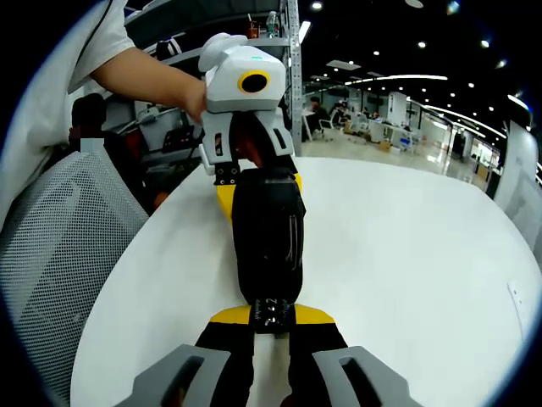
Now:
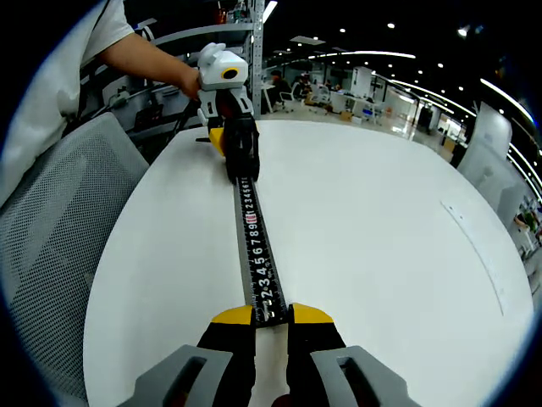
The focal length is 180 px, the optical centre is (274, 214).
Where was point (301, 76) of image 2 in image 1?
[339, 103]
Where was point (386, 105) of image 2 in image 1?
[422, 133]
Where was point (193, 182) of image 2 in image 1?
[189, 271]
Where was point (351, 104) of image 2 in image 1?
[389, 133]
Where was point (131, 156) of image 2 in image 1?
[123, 203]
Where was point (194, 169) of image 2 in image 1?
[197, 240]
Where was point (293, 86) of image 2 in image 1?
[332, 114]
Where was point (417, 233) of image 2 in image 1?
out of view
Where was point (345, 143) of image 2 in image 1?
[409, 199]
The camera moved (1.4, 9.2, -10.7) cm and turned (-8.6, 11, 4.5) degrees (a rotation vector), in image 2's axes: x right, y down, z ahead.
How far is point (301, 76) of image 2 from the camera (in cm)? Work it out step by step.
In image 1: (339, 103)
Lens distortion: too large to triangulate
Depth: about 405.2 cm
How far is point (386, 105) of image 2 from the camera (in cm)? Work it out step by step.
In image 1: (422, 133)
Lens distortion: too large to triangulate
Depth: about 379.3 cm
